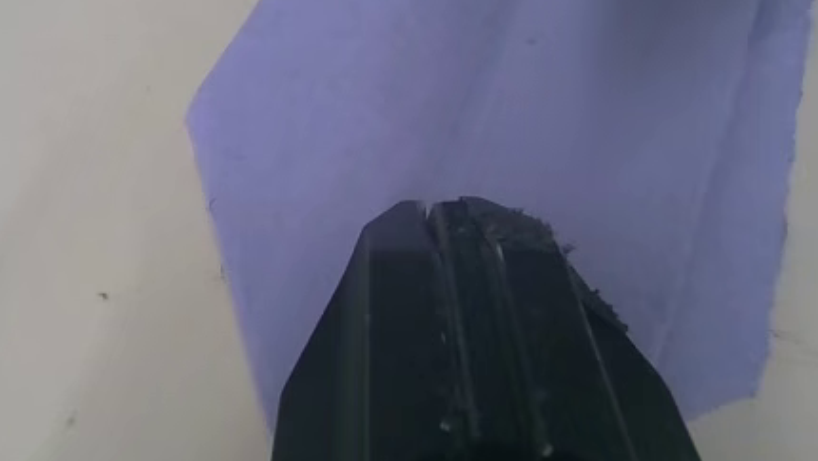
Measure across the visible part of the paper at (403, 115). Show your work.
Actual size ~ 8.6 cm
Edge pixels: (189, 115), (794, 115)
Apparent size = 794 - 189 = 605 px
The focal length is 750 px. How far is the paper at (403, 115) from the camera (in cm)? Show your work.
Distance from the camera = focal length * actual size / apparent size = 750 * 8.6 / 605 = 10.7 cm
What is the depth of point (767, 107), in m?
0.104
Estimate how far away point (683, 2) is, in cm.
11.5
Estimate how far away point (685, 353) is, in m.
0.089
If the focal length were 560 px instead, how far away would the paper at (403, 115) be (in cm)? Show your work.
Distance from the camera = focal length * actual size / apparent size = 560 * 8.6 / 605 = 8.0 cm
